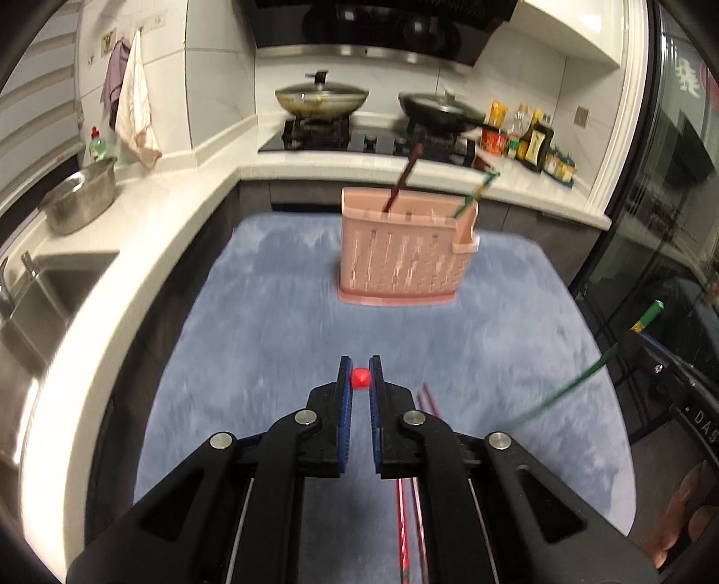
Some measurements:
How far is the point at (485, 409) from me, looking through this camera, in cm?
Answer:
I'd say 29.6 cm.
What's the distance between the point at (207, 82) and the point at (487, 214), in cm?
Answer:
~94.5 cm
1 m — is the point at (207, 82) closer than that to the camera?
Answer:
yes
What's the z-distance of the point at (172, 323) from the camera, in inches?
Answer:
Its depth is about 16.3 in.
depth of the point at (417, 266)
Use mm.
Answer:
I'd say 359 mm.
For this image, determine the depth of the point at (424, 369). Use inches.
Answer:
About 13.1 in from the camera.
